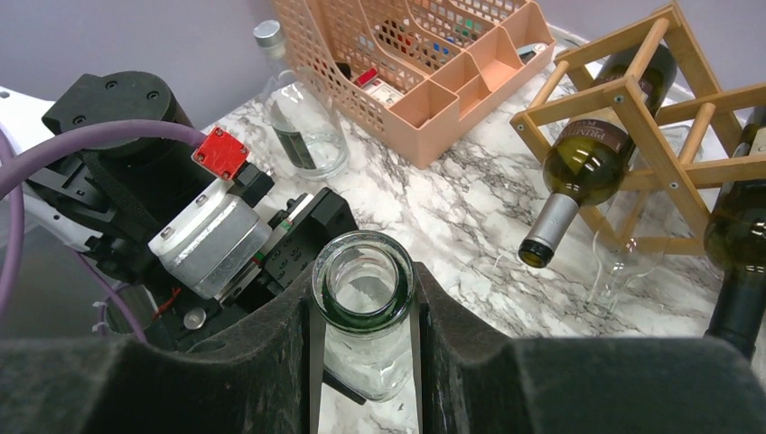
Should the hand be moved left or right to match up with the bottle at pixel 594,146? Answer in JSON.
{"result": "right"}

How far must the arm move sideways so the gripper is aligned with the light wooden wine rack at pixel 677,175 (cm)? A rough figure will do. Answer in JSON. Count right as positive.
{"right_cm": 27}

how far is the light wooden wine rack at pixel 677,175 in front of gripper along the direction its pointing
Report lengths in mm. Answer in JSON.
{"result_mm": 172}

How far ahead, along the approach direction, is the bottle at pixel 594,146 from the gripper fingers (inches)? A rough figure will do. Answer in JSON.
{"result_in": 8}

